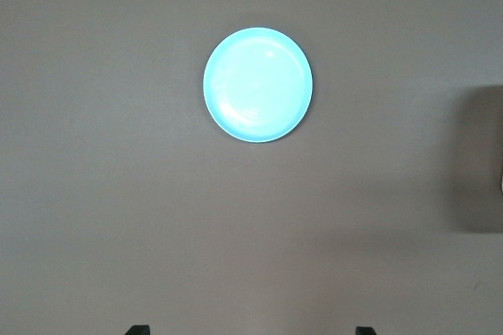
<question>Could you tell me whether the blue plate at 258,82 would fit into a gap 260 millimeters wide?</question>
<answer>yep</answer>
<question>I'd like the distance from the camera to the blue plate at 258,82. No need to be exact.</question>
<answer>59 centimeters</answer>
